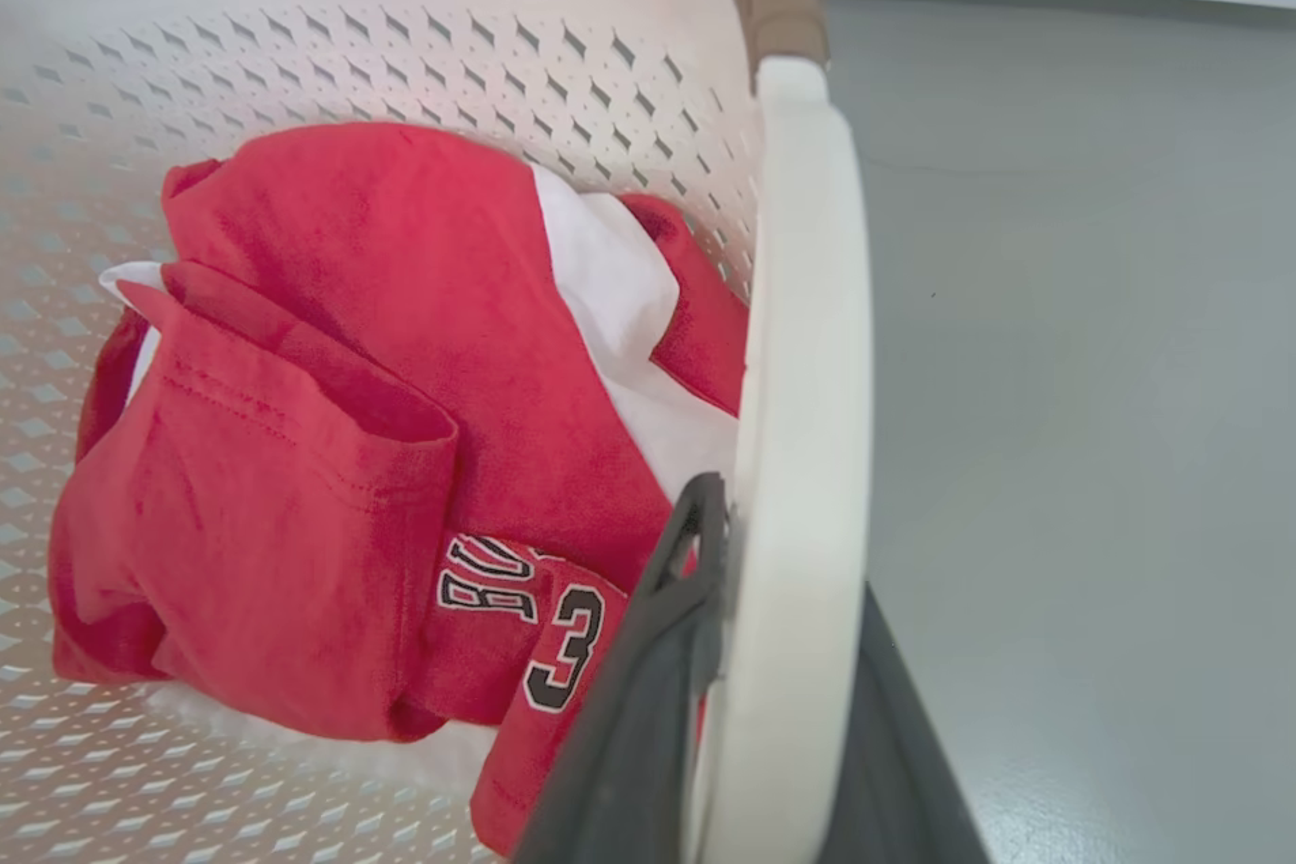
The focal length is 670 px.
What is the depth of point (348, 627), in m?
0.152
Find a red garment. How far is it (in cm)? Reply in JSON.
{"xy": [362, 508], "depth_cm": 14.9}
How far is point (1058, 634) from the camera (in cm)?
19.5
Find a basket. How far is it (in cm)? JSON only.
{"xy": [120, 25], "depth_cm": 16.1}
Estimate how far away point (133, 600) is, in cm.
17.3
